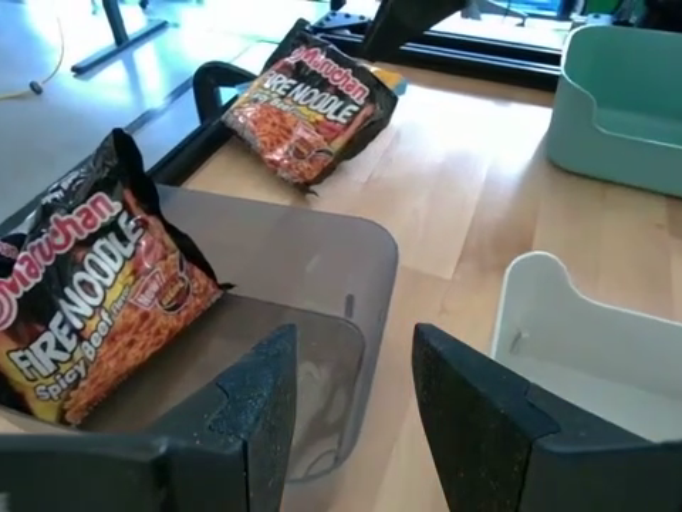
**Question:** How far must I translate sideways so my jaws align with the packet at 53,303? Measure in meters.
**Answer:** left: 0.130 m

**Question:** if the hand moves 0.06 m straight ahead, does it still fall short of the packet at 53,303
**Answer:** yes

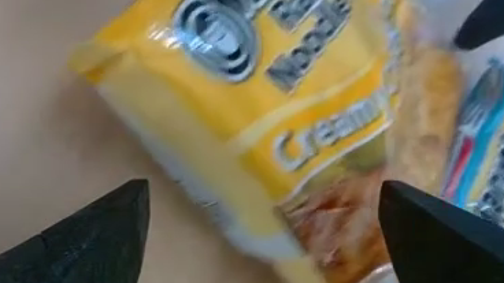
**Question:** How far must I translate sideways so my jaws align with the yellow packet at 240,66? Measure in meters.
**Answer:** left: 0.006 m

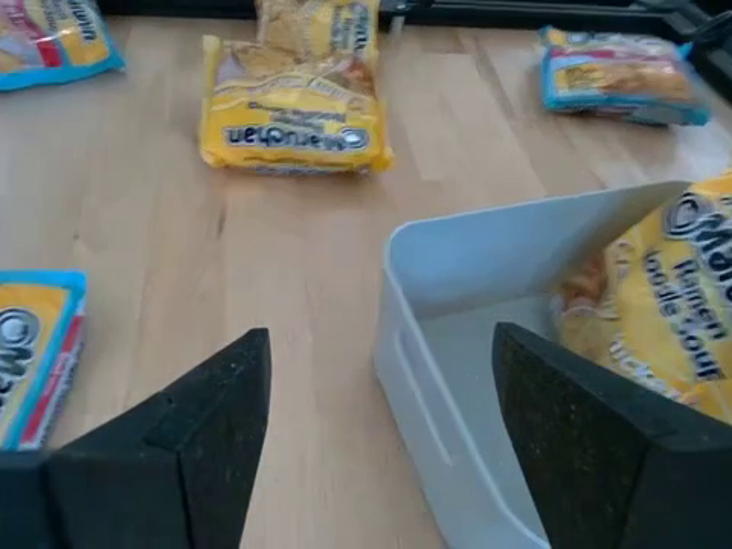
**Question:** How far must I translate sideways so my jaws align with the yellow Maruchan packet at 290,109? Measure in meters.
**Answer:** left: 0.037 m

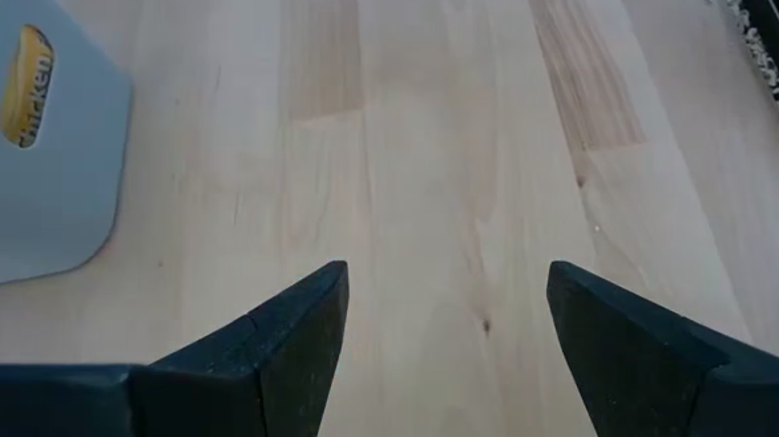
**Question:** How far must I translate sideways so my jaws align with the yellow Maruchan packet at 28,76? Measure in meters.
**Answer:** left: 0.169 m

